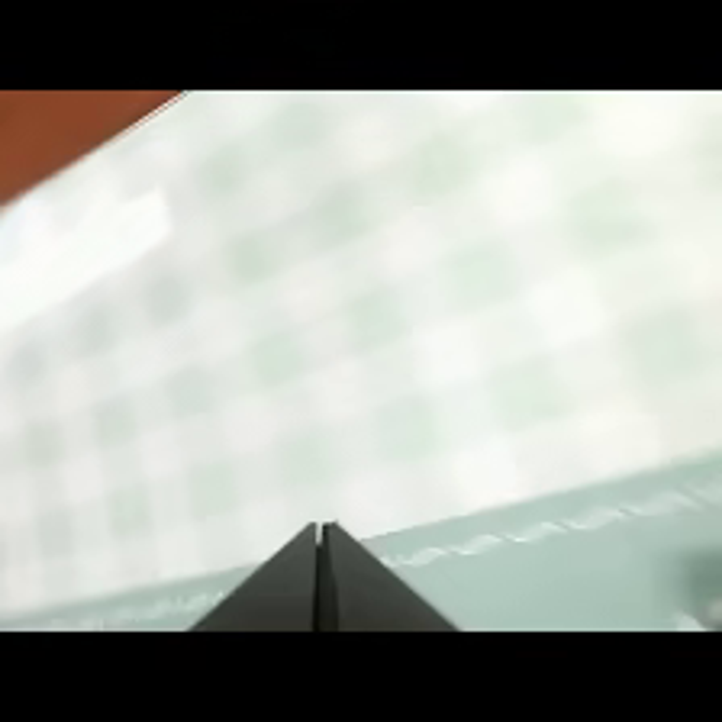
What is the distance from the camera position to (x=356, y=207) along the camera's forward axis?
1.704 feet

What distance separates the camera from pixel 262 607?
0.457 ft

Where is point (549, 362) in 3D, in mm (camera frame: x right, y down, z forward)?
(144, -23, 449)

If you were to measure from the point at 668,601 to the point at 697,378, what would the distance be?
0.123m

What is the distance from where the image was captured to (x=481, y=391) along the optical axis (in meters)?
0.466

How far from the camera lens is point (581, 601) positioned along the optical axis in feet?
1.380

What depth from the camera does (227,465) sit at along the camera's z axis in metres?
0.543

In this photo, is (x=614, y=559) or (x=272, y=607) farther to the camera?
(x=614, y=559)

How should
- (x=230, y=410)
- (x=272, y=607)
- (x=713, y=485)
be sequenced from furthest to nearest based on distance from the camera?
1. (x=230, y=410)
2. (x=713, y=485)
3. (x=272, y=607)

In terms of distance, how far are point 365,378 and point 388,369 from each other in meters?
0.017

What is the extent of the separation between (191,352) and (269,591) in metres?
0.438

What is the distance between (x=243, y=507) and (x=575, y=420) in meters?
0.235

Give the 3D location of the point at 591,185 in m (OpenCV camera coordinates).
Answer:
(0.169, -0.131, 0.450)

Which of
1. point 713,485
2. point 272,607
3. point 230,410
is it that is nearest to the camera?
point 272,607

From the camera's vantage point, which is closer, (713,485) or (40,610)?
(713,485)

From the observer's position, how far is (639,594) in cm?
40.7

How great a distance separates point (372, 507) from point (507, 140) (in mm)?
254

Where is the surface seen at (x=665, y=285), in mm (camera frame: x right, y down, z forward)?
(202, -67, 426)

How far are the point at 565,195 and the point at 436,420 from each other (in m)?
0.161

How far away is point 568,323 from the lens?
0.448 m

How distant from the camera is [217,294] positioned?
56.5cm

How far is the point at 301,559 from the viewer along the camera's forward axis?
0.166 meters
